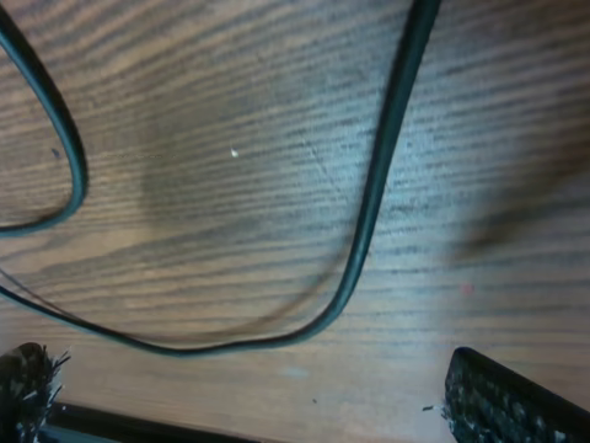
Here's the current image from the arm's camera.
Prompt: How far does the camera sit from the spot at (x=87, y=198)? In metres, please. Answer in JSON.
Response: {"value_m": 0.127}

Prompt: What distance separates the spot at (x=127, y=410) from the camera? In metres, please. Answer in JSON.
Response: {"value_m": 0.303}

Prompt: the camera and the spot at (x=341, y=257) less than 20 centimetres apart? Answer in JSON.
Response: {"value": true}

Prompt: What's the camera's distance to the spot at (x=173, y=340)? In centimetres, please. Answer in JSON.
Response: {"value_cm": 18.9}

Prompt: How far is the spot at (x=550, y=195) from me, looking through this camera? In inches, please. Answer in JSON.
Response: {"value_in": 3.6}

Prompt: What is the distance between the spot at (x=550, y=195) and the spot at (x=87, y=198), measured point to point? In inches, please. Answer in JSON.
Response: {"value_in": 5.1}

